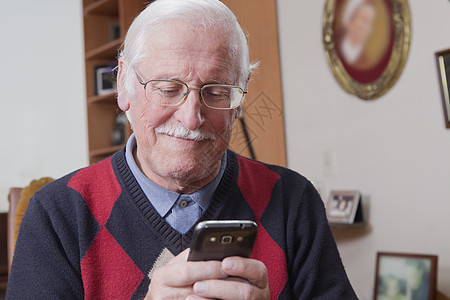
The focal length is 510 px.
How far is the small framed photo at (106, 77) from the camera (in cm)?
355.3
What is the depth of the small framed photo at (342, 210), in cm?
220.3
